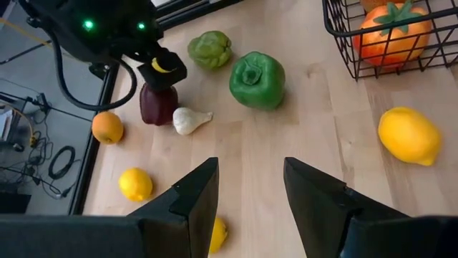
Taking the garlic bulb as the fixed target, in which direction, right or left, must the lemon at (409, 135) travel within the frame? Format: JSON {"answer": "left"}
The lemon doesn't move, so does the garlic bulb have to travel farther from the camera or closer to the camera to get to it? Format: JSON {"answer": "closer"}
